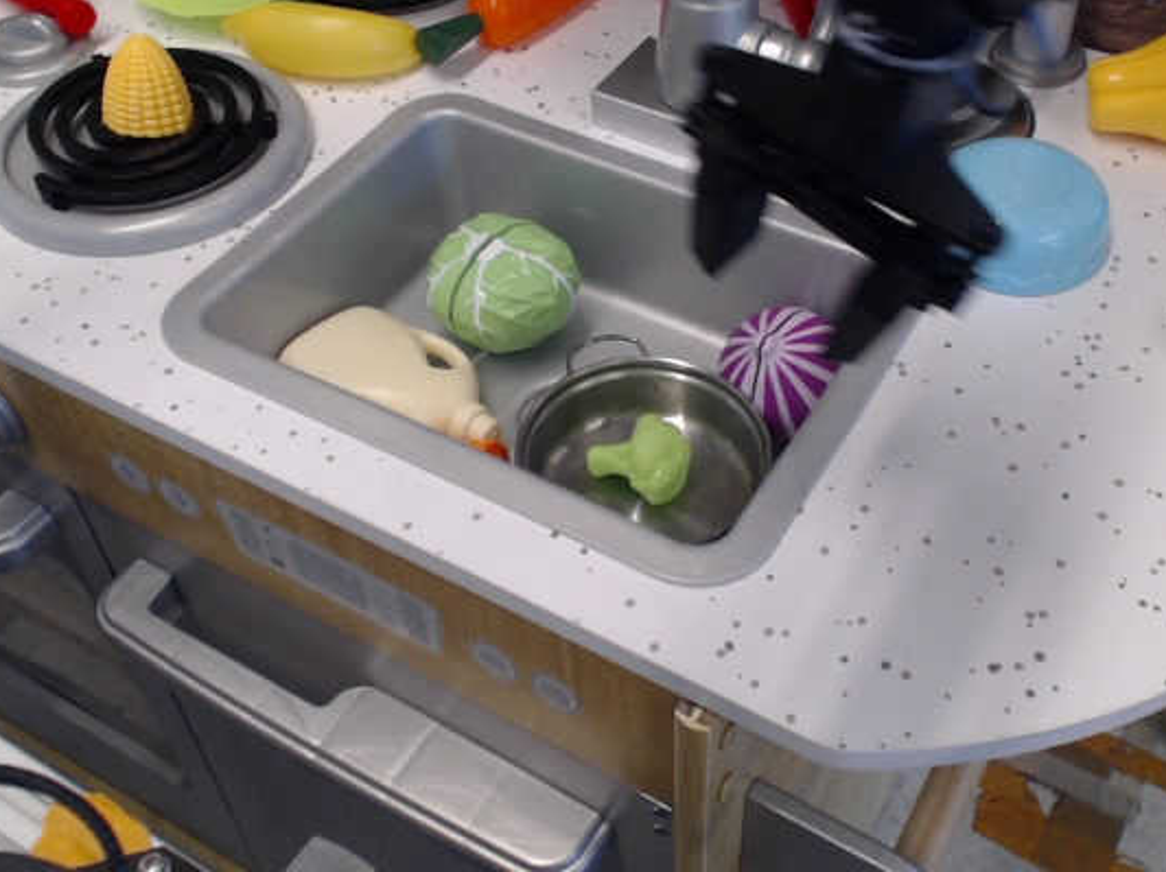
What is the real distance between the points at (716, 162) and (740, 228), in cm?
3.6
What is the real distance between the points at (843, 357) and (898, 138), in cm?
8.1
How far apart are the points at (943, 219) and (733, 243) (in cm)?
8.3
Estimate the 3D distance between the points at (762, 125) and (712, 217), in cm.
3.2
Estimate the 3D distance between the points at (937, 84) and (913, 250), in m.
0.049
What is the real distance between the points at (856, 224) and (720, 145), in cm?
4.5
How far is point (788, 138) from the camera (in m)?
0.367
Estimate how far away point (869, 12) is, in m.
0.328
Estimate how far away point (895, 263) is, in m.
0.369
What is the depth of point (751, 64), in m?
0.382
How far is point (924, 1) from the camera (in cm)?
31.3
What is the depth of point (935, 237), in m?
0.368
